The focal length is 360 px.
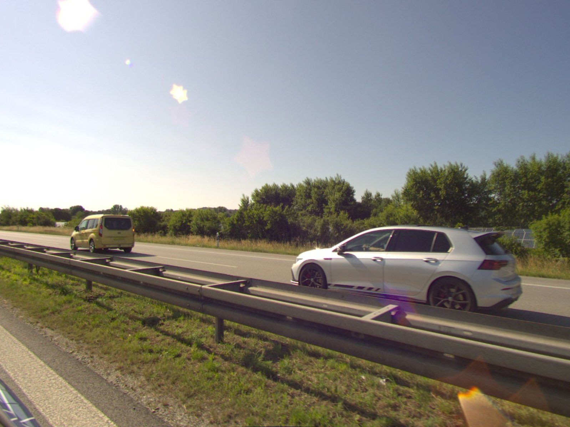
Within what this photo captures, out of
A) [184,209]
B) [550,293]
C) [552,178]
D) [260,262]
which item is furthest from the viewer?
[552,178]

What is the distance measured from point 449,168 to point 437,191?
519 centimetres

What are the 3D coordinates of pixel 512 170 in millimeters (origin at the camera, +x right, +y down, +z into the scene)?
(39947, -7332, 63078)

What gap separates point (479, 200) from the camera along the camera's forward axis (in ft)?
234

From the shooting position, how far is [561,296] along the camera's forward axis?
4.60 meters

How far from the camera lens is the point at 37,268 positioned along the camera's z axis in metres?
10.3

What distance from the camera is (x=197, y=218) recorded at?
4065cm

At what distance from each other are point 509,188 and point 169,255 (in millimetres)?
64693

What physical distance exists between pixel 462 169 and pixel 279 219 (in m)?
56.2

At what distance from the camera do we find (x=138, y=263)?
1334 cm

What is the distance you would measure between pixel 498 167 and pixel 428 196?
46.9ft

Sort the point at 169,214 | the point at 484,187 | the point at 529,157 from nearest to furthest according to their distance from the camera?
the point at 169,214 < the point at 529,157 < the point at 484,187

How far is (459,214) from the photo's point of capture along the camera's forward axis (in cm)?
7141

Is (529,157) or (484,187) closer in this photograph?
(529,157)

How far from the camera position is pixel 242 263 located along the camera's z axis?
13.8m

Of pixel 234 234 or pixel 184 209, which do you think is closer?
pixel 234 234

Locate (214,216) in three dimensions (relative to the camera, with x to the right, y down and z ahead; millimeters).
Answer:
(-8374, 296, 42070)

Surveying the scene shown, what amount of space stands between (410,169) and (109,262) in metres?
74.9

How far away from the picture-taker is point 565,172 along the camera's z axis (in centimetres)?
5639

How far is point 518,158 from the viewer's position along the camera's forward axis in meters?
63.1

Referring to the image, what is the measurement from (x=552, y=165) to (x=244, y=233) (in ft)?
177

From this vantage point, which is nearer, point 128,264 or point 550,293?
point 550,293

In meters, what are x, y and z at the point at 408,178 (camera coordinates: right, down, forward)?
(26.96, -7.51, 78.53)
